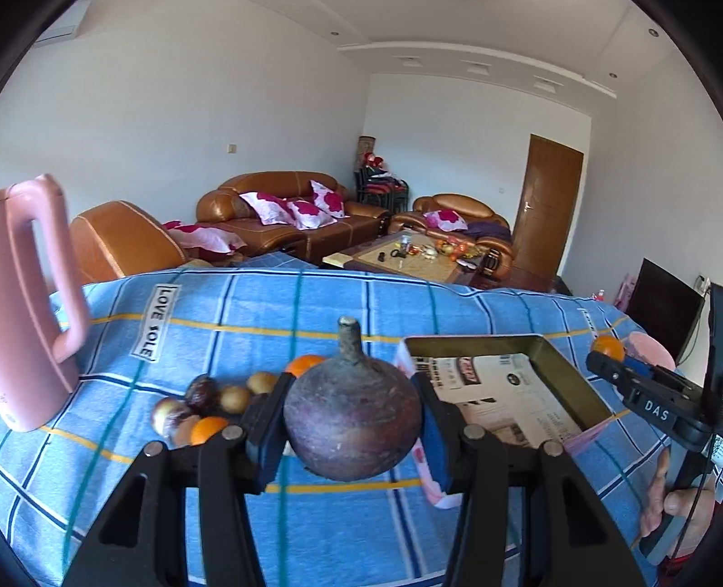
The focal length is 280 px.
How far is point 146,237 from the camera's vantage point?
75.5 cm

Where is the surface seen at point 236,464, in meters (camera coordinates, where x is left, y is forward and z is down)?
(0.035, 0.061, 0.047)

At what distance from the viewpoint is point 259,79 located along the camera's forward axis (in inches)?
80.78

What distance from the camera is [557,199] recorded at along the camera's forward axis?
3.27m

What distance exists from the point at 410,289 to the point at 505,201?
414.2 cm

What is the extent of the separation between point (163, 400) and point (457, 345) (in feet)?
0.92

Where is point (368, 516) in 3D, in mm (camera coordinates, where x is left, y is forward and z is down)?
(-6, 137, 144)

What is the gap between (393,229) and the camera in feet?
10.88

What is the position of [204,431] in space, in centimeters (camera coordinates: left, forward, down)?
(10.7, 15.0, 9.4)

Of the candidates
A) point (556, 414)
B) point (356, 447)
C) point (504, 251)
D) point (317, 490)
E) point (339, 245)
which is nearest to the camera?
point (356, 447)

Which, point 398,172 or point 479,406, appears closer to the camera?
point 479,406

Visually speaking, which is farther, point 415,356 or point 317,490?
point 415,356

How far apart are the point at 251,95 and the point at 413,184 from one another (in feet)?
9.02

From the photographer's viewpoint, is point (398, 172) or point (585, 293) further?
point (398, 172)

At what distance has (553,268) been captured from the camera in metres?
3.62

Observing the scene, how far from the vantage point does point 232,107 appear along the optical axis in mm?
1963

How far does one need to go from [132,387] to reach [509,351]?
1.374 ft

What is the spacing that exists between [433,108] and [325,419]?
15.402 feet

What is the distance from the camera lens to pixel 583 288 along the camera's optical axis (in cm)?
276.5

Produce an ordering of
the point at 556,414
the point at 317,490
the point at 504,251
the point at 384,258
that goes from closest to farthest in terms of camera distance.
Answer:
the point at 317,490, the point at 556,414, the point at 384,258, the point at 504,251

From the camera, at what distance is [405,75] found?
3.47 m

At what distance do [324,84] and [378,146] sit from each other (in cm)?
144.8

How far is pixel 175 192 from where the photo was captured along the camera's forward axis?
5.953 ft
